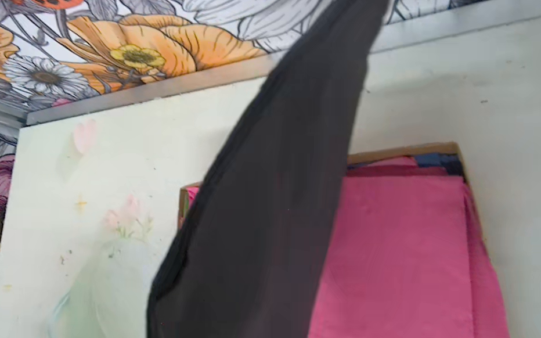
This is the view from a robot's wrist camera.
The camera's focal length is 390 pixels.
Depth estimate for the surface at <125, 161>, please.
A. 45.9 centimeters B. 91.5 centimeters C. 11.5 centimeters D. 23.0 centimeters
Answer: A. 45.9 centimeters
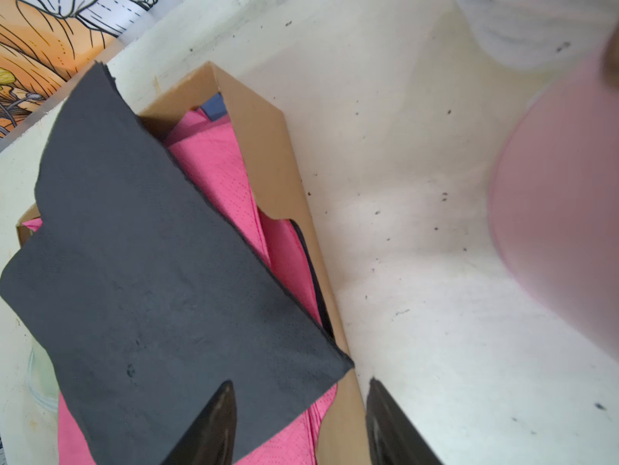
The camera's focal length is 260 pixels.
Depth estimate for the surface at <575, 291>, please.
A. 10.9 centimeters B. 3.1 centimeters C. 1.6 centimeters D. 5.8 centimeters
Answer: A. 10.9 centimeters
